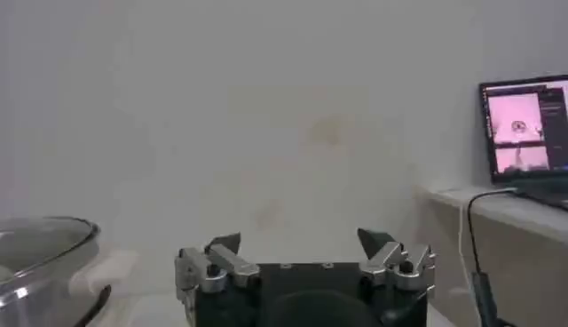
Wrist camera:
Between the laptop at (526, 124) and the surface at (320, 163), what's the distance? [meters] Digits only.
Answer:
0.546
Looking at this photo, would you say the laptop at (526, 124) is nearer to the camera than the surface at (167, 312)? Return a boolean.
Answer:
false
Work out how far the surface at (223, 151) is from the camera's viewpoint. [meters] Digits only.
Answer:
0.653
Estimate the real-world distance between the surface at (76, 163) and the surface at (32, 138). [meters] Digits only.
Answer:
0.091
